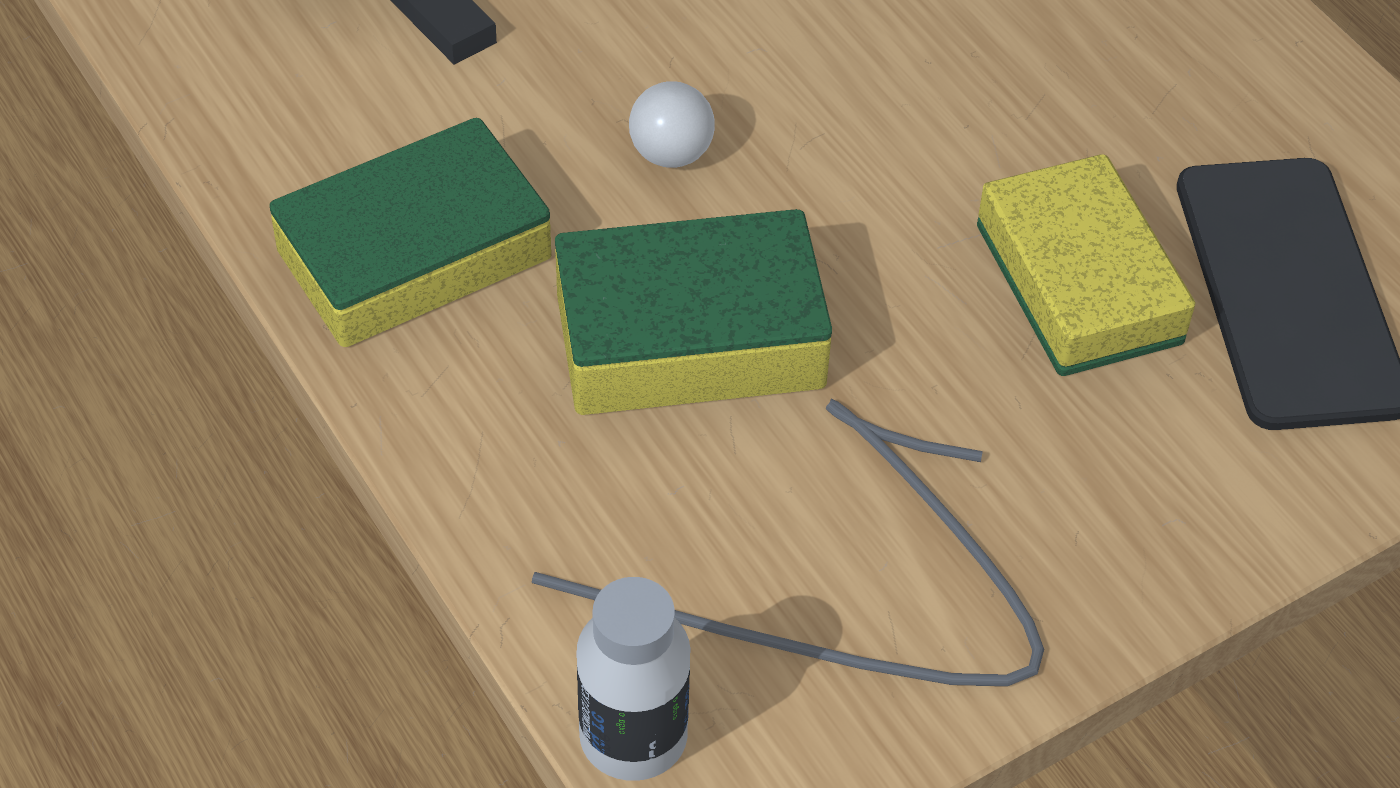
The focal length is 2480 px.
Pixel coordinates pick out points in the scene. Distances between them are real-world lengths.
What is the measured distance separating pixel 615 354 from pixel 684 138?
14.0cm

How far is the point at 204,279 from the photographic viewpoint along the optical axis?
2172 millimetres

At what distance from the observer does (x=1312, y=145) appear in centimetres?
118.0

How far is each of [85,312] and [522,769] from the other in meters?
0.594

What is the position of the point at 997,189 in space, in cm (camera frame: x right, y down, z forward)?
(13.4, -9.2, 111.9)

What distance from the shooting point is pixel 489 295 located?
1.113m

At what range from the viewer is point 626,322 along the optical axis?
105.2 cm

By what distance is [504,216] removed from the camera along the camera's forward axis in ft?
3.603

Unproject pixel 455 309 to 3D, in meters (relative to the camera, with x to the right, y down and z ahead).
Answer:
(-0.109, -0.038, 1.107)

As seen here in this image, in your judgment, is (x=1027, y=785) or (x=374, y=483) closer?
(x=374, y=483)

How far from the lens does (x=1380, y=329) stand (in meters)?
1.101

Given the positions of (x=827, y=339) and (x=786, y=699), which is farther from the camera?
(x=827, y=339)

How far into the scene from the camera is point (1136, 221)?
1.109 metres

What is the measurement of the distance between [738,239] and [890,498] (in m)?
0.133

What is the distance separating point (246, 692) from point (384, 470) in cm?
91.5

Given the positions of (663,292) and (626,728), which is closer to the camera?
(626,728)

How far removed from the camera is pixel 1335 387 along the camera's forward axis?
3.544 feet
